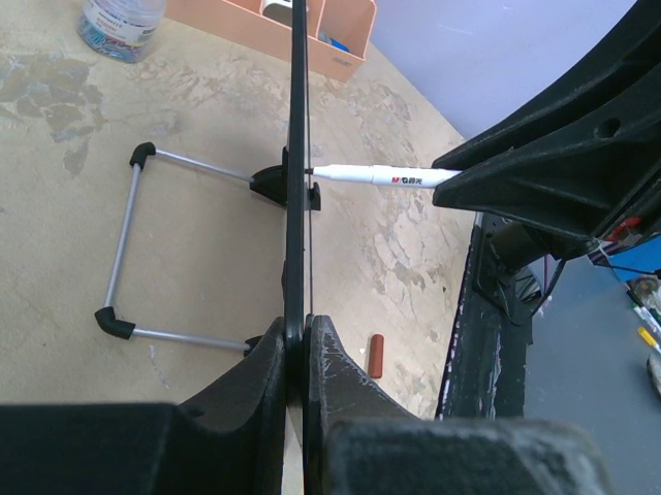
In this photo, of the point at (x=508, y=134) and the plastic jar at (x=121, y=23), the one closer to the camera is the point at (x=508, y=134).
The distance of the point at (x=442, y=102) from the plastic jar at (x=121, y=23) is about 597 mm.
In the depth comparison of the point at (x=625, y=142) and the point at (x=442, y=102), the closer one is the point at (x=625, y=142).
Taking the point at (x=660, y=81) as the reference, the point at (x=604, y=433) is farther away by 427 mm.
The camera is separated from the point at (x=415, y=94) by 746 mm.
